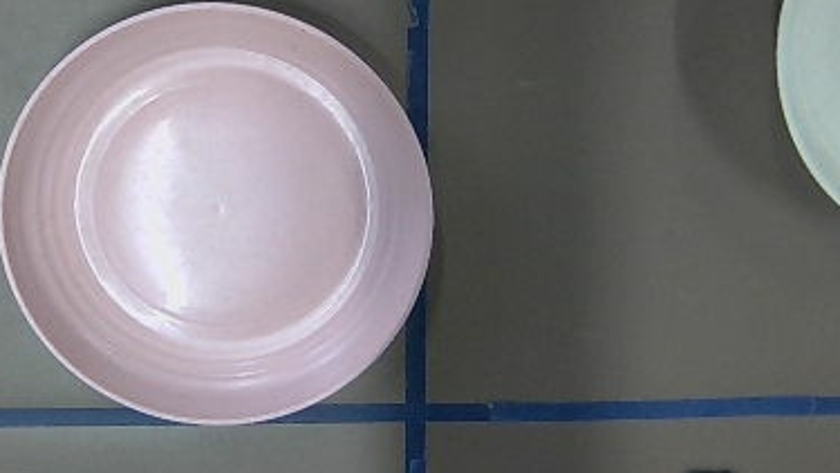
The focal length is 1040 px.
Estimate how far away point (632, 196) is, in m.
0.500
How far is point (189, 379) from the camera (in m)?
0.509
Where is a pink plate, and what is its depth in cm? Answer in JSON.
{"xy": [216, 202], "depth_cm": 50.3}
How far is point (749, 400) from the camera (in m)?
0.519
